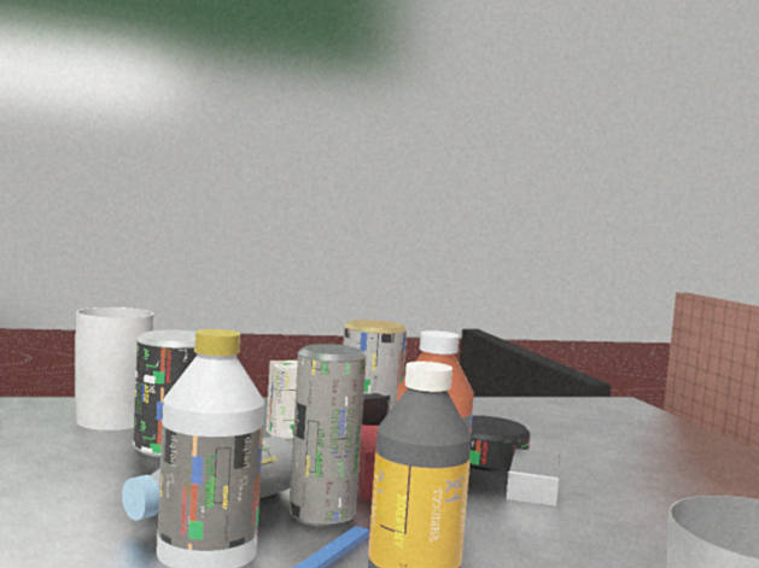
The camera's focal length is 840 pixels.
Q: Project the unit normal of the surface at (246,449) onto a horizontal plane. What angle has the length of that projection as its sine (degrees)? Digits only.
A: 90
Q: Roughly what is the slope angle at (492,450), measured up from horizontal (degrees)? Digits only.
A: 90
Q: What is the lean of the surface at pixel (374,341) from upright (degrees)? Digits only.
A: 0
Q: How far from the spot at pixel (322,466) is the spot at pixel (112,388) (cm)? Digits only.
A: 31.7
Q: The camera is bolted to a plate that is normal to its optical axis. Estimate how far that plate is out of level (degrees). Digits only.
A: 85
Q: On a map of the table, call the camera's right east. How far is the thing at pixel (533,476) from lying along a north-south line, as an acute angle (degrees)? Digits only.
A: 13
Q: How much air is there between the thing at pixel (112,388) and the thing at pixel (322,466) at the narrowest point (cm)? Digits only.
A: 26.7
